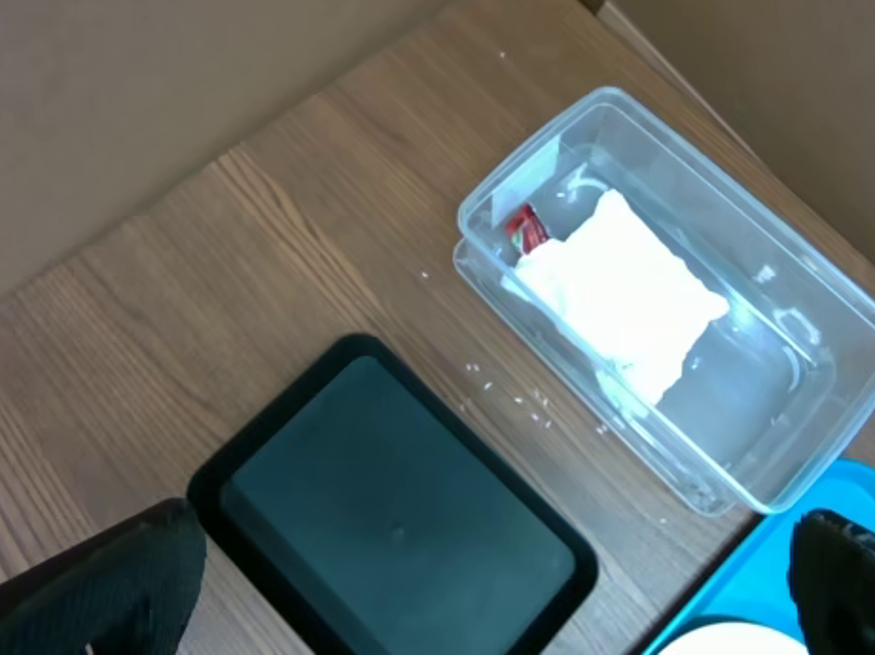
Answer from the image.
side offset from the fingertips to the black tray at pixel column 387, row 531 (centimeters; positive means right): -9
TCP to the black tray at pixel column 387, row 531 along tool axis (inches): 11
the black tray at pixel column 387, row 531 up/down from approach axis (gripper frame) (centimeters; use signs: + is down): 29
